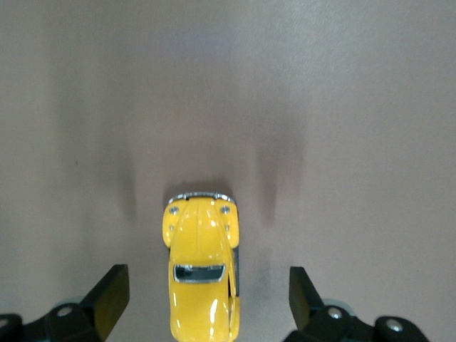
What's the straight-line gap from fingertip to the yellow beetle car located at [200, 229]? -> 34 millimetres
